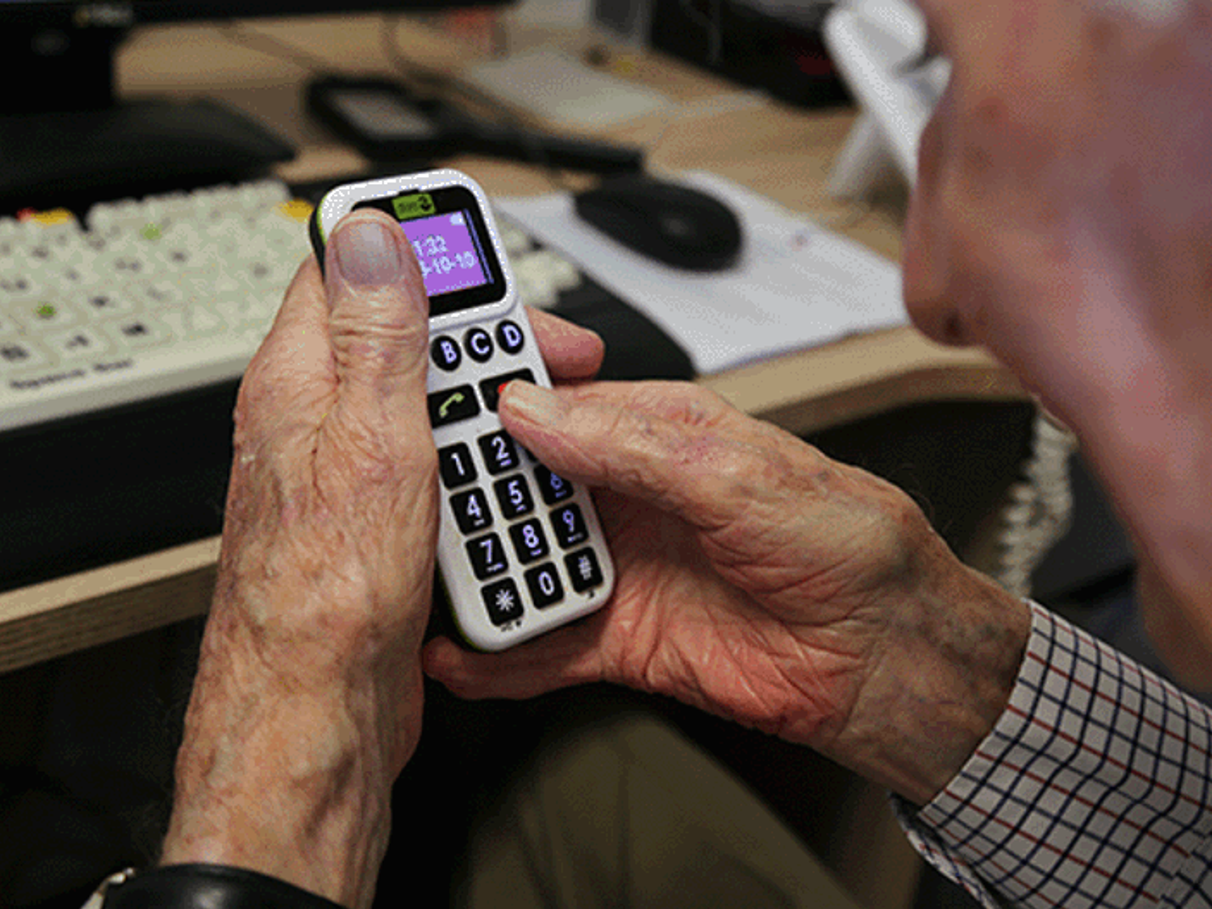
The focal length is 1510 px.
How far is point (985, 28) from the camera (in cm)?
35.2
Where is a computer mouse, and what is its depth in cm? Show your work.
Pixel: (663, 221)
Edge pixels: (575, 195), (741, 245)
Size in pixels = sqrt((741 - 575)^2 + (245 - 195)^2) = 173 px
True size ≈ 7.6 cm
Depth = focal length * true size / size in pixels = 1510 * 7.6 / 173 = 66.3 cm
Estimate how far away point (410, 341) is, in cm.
44.4
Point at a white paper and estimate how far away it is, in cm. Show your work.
Pixel: (741, 296)
Edge pixels: (500, 207), (902, 310)
Size in pixels = sqrt((902 - 500)^2 + (310 - 207)^2) = 415 px
True size ≈ 17.9 cm
Depth = focal length * true size / size in pixels = 1510 * 17.9 / 415 = 65.1 cm
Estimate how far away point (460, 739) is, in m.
0.515
